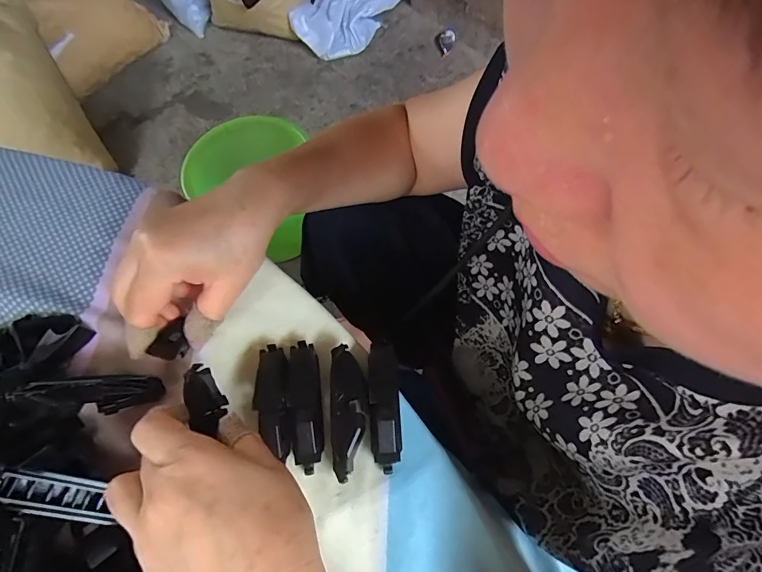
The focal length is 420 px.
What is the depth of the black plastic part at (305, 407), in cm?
26.6
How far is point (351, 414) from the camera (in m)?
0.253
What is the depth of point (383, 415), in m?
0.255
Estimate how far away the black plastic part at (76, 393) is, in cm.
25.7
